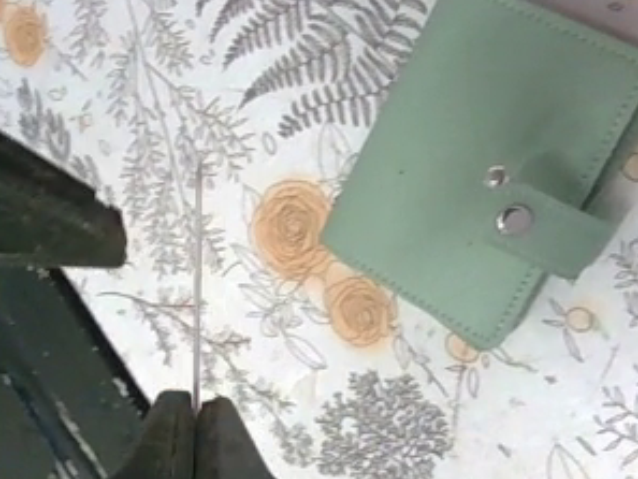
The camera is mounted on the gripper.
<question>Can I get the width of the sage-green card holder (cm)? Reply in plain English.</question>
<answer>Around 8.4 cm, I'd say.</answer>
